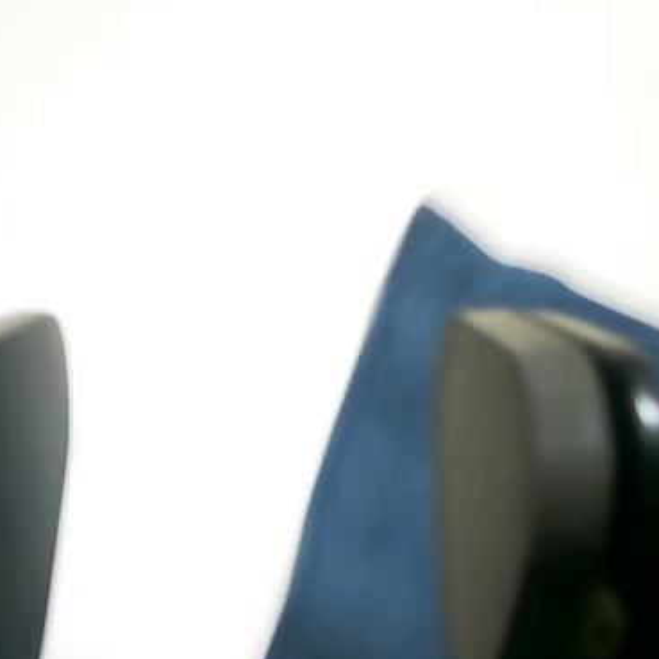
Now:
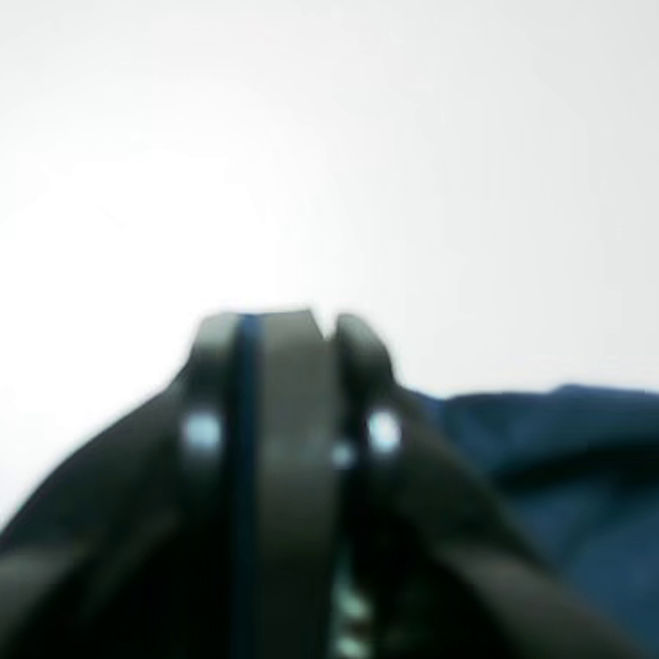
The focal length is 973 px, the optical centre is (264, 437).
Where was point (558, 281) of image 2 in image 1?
[627, 270]
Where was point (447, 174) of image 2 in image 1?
[576, 211]
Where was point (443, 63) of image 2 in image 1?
[580, 160]
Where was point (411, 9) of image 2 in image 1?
[566, 132]
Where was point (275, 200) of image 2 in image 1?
[487, 210]
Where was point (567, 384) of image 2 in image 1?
[626, 317]
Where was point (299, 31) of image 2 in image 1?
[506, 133]
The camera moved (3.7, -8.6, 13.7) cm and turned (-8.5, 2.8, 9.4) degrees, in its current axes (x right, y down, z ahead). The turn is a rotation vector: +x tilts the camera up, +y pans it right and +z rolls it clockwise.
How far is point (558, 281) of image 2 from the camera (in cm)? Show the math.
Match in image 1: (627, 270)
Lens distortion: small
Without the rotation = (627, 270) rotated by (8.5, -2.8, -9.4) degrees = (543, 65)
Disparity in y = 65 - 281 = -216 px
Pixels from centre = 65 - 437 = -372 px
Depth = (focal length * move down - pixels from centre * move ahead) / disparity = (973 * (-8.6) - (-372) * 13.7) / (-216) = (-8367.8 - (-5096.4)) / (-216) = -3271.4 / (-216) = 15.1 cm
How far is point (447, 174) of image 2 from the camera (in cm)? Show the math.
Match in image 1: (576, 211)
Lens distortion: small
Without the rotation = (576, 211) rotated by (8.5, -2.8, -9.4) degrees = (484, 10)
Disparity in y = 10 - 174 = -164 px
Pixels from centre = 10 - 437 = -427 px
Depth = (focal length * move down - pixels from centre * move ahead) / disparity = (973 * (-8.6) - (-427) * 13.7) / (-164) = (-8367.8 - (-5849.9)) / (-164) = -2517.9 / (-164) = 15.4 cm
